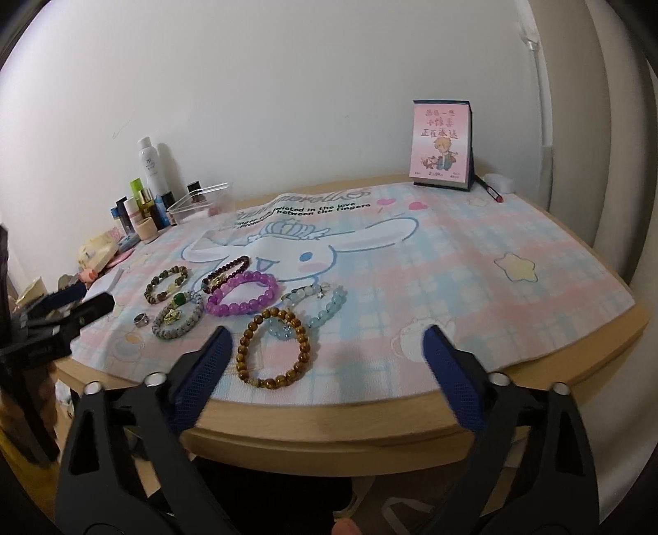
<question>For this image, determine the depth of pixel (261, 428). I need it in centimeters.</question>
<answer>about 13.0 centimeters</answer>
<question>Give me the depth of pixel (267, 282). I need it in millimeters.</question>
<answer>about 250 millimeters</answer>
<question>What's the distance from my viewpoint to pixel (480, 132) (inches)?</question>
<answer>about 18.0 inches</answer>
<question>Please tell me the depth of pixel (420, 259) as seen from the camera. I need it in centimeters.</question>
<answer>about 24.0 centimeters</answer>
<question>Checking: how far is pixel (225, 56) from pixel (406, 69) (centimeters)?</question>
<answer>about 40.5 centimeters</answer>
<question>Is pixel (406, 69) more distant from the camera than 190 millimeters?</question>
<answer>yes</answer>
